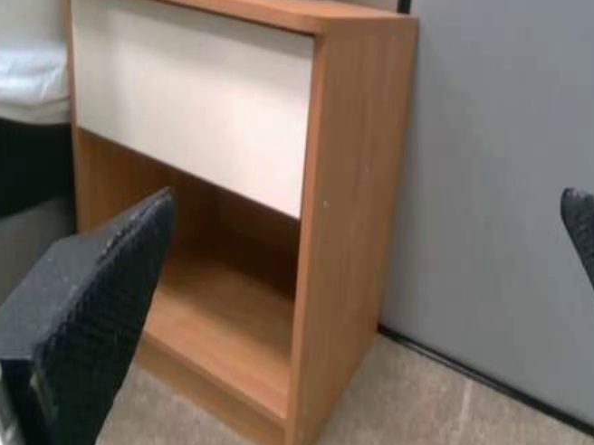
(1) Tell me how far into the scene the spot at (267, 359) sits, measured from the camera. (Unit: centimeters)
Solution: I'd say 55.0 cm.
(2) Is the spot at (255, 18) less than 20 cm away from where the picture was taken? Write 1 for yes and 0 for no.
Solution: 0
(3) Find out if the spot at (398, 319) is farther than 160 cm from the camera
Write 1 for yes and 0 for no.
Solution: 0
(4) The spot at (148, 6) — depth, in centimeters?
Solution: Estimated at 44.0 cm.
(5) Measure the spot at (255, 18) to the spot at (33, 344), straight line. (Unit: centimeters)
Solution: 33.0 cm
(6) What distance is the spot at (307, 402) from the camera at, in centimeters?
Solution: It's roughly 49.4 cm from the lens.
